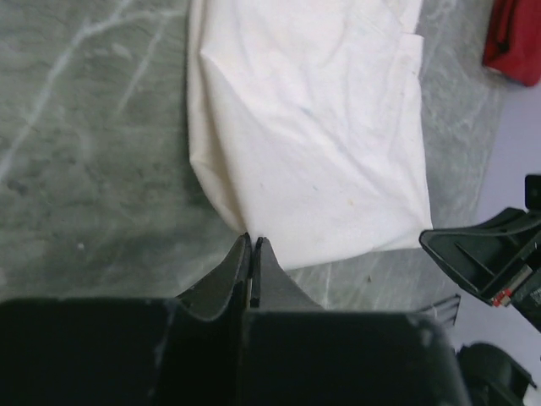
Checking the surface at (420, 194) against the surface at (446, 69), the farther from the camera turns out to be the surface at (446, 69).
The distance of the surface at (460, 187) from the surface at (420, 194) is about 31.4cm.
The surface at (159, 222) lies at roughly 19.3cm from the camera.
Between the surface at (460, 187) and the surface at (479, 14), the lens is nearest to the surface at (479, 14).
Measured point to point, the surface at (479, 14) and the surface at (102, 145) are 56.2cm apart.
